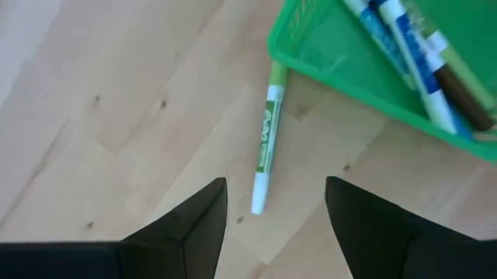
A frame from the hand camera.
### Looking at the image, is the green basket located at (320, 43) situated on the gripper's left or right?
right

### Before grasping the green marker located at (259, 193), what lateral and vertical alignment move is needed?
0.004 m to the left and 0.037 m down

### vertical offset, wrist-cam image, gripper line to the green basket
0.060 m up

### how much further does the gripper need to advance to be level with the green basket
~0.081 m

### Distance the end effector must still advance to draw level with the green marker located at (259, 193)?
~0.053 m

